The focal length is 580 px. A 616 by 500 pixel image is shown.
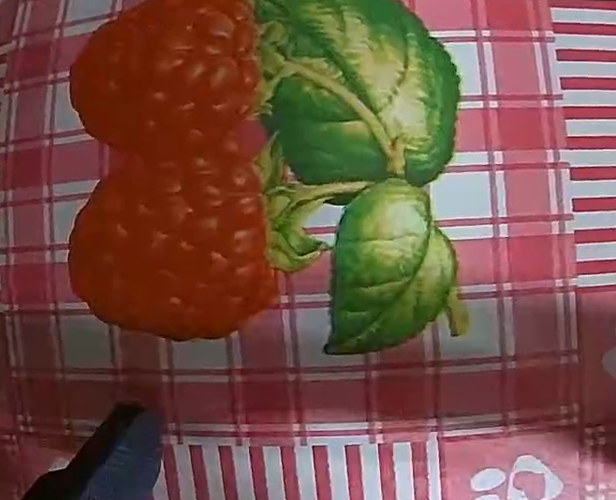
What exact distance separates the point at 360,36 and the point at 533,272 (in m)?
0.061

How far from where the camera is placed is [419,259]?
11.3 cm

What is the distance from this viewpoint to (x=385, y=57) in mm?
115

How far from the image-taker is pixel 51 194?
12.5 cm

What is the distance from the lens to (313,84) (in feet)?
0.384

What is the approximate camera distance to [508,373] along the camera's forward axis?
11.0 centimetres

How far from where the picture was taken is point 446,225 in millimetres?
113

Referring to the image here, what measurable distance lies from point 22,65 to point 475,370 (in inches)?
5.03

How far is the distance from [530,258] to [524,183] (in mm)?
16

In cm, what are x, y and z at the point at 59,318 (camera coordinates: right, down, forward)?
(-5.7, 1.5, 12.3)

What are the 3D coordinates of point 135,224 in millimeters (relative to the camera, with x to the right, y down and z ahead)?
(-37, -5, 120)

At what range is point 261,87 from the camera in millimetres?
118

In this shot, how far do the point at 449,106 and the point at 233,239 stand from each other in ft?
0.169

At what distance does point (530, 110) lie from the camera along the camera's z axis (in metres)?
0.111

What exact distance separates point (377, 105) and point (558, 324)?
0.058 m

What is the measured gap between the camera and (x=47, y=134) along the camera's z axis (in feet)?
0.413

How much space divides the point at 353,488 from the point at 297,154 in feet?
0.229

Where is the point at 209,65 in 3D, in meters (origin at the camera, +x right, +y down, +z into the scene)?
(-0.022, -0.039, 0.118)
